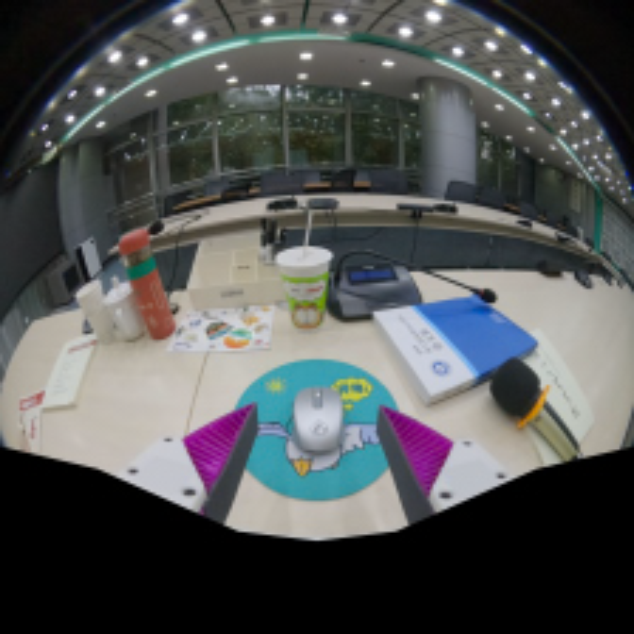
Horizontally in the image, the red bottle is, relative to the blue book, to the left.
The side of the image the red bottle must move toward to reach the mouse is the right.
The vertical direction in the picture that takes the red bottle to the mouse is down.
